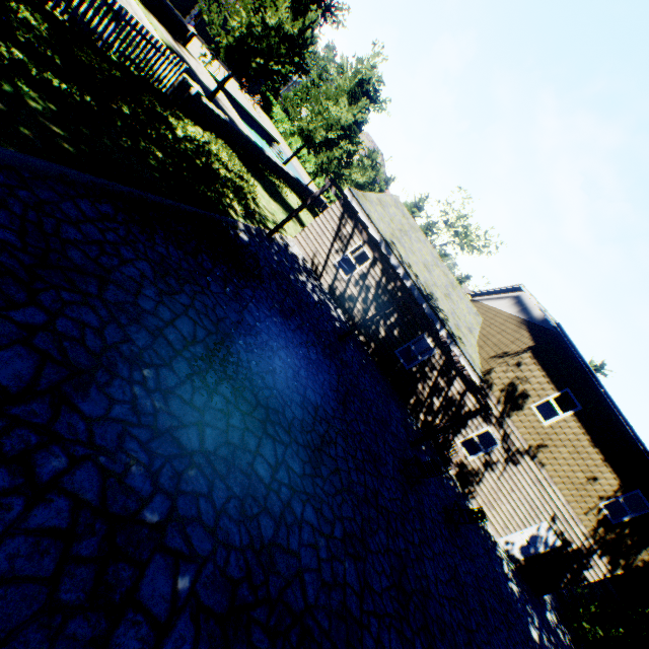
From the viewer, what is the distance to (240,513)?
4.30m

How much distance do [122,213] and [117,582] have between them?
18.0 feet

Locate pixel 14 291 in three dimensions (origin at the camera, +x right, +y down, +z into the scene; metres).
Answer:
(-3.37, -0.36, 3.53)

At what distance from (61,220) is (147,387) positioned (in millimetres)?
2747

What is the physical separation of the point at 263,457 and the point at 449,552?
767 centimetres

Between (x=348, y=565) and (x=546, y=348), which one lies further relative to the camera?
(x=546, y=348)

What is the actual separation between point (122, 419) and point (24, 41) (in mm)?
8095

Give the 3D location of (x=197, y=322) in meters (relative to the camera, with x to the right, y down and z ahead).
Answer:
(-2.29, -0.03, 5.84)

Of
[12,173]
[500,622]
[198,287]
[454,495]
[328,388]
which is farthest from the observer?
[454,495]

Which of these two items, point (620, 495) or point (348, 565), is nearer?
point (348, 565)

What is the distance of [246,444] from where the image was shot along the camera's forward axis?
16.8 ft

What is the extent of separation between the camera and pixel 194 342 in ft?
18.0

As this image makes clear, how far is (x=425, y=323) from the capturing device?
11398 mm

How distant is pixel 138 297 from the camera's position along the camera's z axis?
500 centimetres

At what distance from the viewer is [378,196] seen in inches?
774

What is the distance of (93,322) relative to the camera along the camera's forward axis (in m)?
4.11

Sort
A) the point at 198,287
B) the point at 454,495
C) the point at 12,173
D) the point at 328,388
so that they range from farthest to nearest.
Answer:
the point at 454,495 > the point at 328,388 > the point at 198,287 > the point at 12,173

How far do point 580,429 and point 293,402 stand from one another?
13325mm

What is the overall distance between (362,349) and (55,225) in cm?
1164

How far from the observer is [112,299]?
4559mm

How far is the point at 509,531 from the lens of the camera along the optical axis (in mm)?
14875

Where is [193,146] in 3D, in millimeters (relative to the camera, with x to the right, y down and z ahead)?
(-4452, -6033, 11000)

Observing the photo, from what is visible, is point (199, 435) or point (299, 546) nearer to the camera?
point (199, 435)
